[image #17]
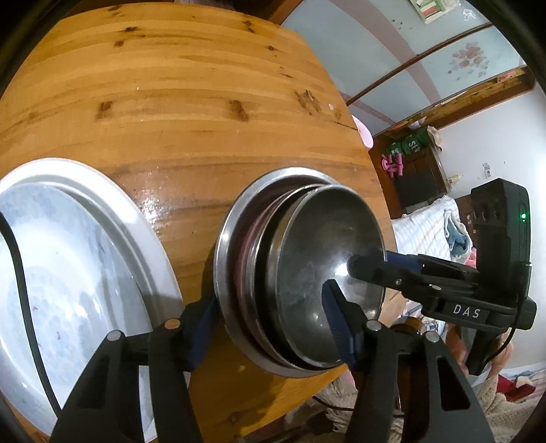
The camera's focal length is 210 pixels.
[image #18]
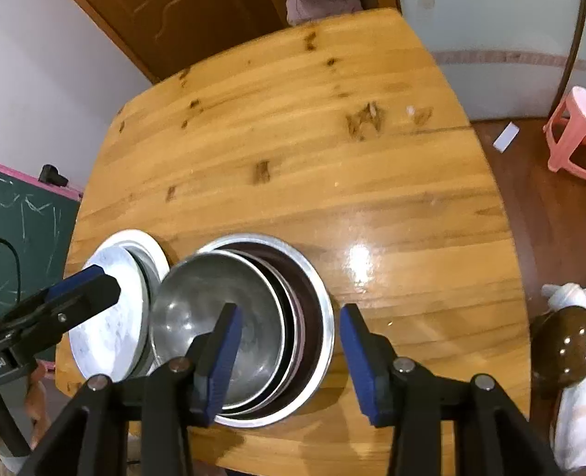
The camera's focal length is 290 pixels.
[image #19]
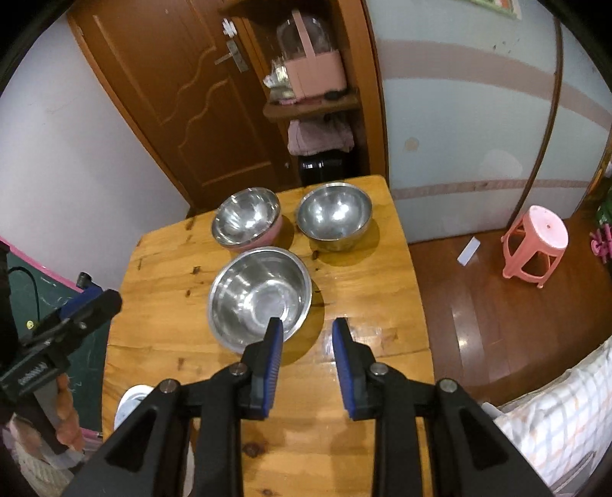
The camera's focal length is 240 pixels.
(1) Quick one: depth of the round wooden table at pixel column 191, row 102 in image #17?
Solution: Somewhere near 16.7 cm.
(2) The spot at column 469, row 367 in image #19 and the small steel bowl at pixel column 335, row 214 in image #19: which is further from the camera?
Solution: I think the spot at column 469, row 367 in image #19.
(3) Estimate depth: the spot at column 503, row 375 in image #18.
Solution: The camera is 15.9 cm from the spot at column 503, row 375 in image #18.
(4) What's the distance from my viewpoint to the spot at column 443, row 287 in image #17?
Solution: About 9.5 cm.
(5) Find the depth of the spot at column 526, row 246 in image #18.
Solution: About 72.9 cm from the camera.
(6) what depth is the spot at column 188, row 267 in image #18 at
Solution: The depth is 19.6 cm.
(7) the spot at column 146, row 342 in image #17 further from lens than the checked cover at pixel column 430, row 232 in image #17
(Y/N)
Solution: N
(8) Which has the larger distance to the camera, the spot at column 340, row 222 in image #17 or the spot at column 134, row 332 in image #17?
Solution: The more distant is the spot at column 340, row 222 in image #17.
